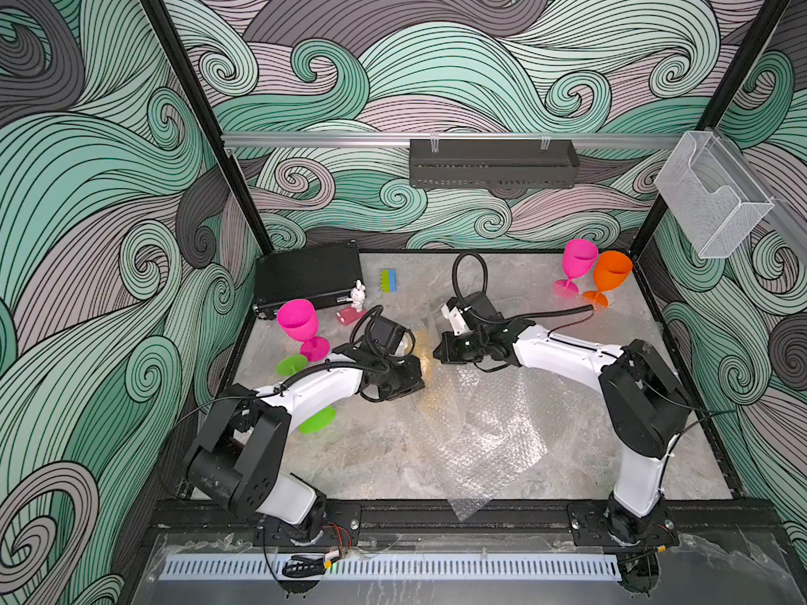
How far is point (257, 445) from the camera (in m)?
0.436
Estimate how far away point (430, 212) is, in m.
1.164
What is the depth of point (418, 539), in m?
0.734
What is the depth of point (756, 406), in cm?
81.8
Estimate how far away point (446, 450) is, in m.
0.840
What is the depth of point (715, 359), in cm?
93.6
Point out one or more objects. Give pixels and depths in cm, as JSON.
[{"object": "bubble wrapped orange glass", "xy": [612, 269], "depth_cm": 97.9}, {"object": "black ribbed case", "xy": [326, 272], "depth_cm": 119.7}, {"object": "white slotted cable duct", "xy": [593, 566], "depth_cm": 71.0}]
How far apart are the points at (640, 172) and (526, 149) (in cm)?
35.0
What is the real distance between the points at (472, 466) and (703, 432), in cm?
53.7
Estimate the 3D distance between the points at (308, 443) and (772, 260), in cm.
104.5
